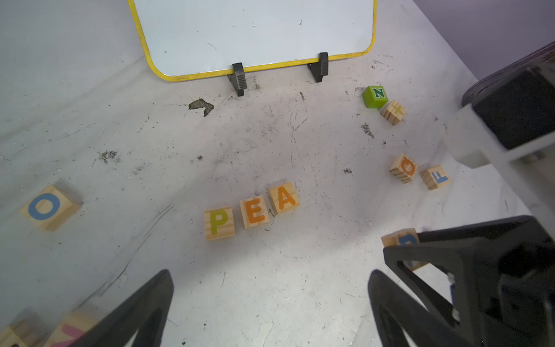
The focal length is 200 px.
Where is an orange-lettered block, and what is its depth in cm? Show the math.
Position in the image: (282, 194)
Endpoints: (271, 202), (296, 193)
Size in the image = √((296 - 271)² + (202 - 193)²) = 27 px
Actual size ≈ 3.2 cm
Depth = focal length · actual size / size in the image = 200 · 3.2 / 27 = 23.7 cm
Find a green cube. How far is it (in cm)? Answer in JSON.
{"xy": [374, 97], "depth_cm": 31.7}
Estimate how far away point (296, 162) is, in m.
0.270
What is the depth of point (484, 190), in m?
0.322
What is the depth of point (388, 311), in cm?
8.1
